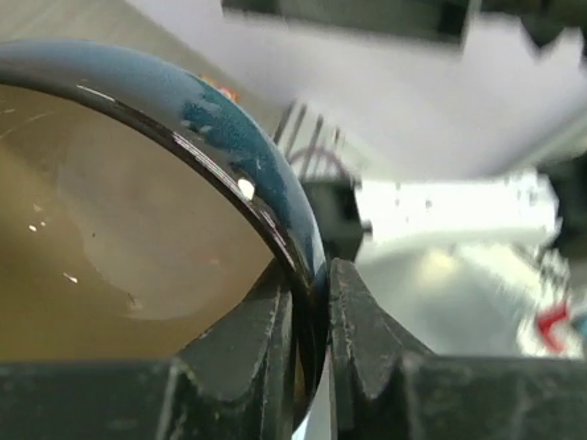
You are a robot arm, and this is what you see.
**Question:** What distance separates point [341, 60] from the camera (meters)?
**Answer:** Approximately 0.760 m.

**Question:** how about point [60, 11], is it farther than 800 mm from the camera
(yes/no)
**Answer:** No.

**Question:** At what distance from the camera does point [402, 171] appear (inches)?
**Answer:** Approximately 34.5 in.

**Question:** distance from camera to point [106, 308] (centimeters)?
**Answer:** Approximately 17.5 cm.

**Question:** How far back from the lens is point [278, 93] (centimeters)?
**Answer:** Approximately 78.1 cm.

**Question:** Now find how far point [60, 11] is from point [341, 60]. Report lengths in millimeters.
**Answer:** Approximately 348 mm.

